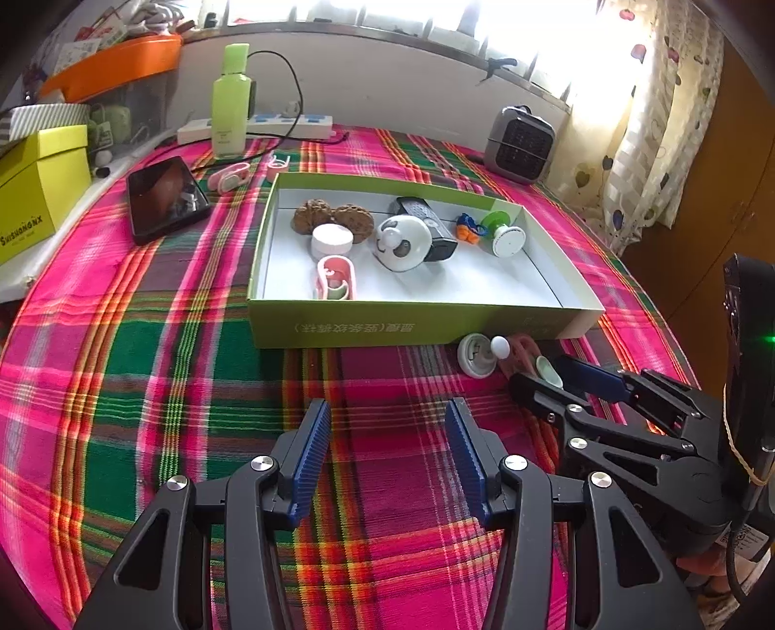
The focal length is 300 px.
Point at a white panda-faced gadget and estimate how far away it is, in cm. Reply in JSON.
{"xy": [405, 243], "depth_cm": 19.3}
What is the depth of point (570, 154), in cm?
58.0
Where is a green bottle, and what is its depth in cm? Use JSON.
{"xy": [230, 104], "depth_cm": 23.6}
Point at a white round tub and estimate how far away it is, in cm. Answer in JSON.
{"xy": [332, 240], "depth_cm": 18.0}
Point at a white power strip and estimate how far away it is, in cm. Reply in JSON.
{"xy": [317, 128], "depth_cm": 36.2}
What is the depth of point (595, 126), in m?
0.485
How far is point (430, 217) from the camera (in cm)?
22.0
